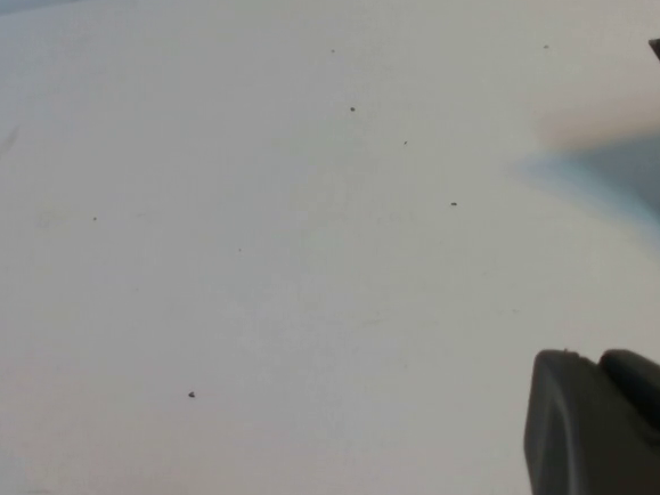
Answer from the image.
* **straight-line distance the spot at (446, 242) to the spot at (475, 250) (cm):** 1.6
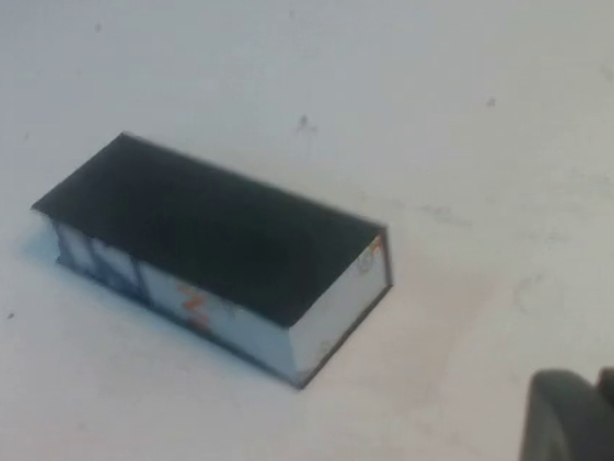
* **straight-line distance the spot at (480, 212) to the spot at (22, 132) (cm):** 29.4
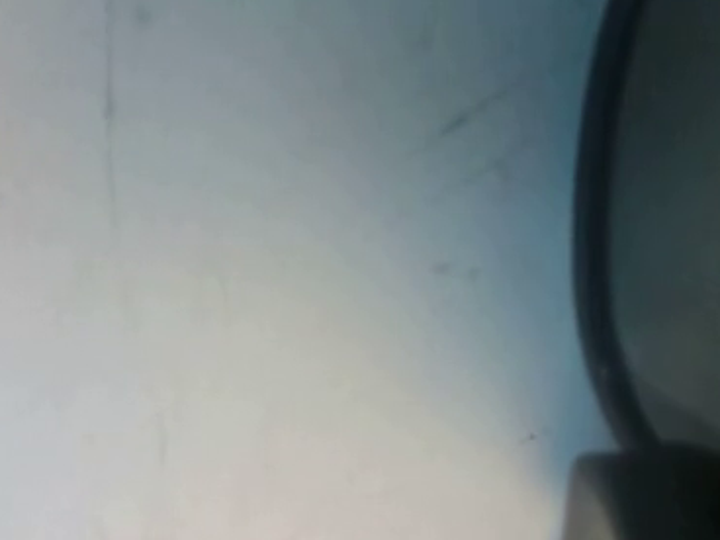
* **straight-line distance the spot at (388, 4) to the spot at (290, 85) (cm):** 1.3
